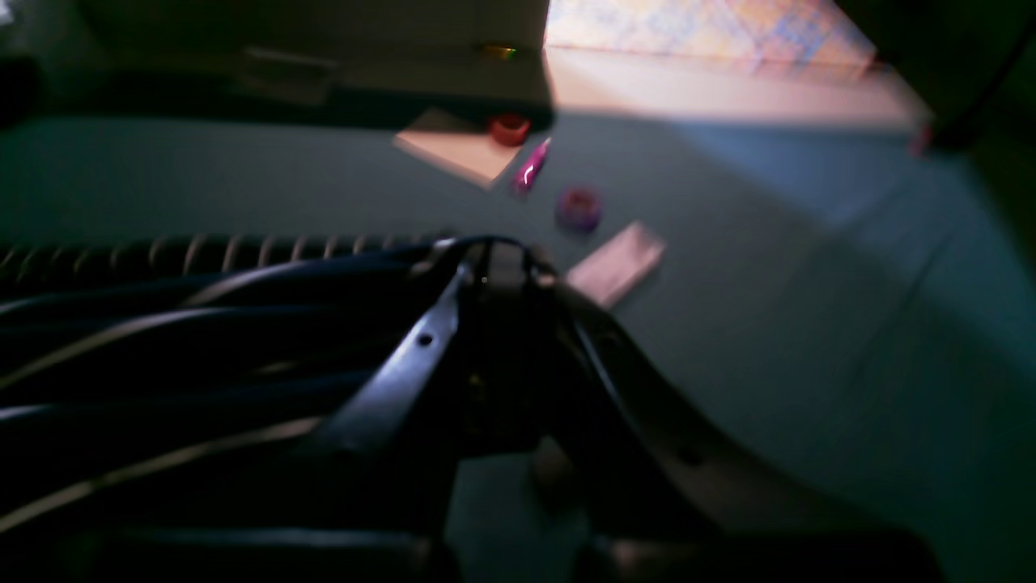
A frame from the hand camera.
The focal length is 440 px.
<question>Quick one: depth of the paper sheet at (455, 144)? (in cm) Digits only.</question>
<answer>52.1</answer>
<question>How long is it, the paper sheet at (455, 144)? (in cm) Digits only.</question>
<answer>12.8</answer>
